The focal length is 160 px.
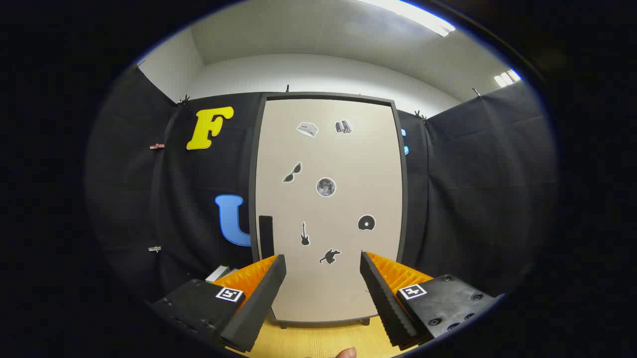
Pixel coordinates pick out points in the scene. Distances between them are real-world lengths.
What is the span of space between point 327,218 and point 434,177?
102.1 cm

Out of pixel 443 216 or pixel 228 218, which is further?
pixel 443 216

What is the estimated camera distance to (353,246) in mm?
352

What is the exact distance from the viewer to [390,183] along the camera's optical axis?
37.0cm

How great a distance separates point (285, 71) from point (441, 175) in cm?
141.3

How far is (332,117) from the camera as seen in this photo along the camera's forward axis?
1.217ft

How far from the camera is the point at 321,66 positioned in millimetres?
955

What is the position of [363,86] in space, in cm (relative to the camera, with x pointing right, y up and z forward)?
(31.4, 86.3, 99.9)

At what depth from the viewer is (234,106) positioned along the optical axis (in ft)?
2.56

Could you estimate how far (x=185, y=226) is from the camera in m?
0.64

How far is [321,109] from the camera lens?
1.216 ft

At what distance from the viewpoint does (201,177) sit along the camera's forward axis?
0.70 meters

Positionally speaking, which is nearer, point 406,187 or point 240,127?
point 406,187

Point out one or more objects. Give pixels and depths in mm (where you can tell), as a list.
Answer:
- person (346, 352)
- wooden tabletop (319, 340)
- dark vertical handle (266, 235): 338 mm

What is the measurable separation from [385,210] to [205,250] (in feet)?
2.98

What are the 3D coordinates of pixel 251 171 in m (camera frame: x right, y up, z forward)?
(-0.163, 0.036, 0.347)

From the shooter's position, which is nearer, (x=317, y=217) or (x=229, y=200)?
(x=317, y=217)

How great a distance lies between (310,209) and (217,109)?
96.1cm
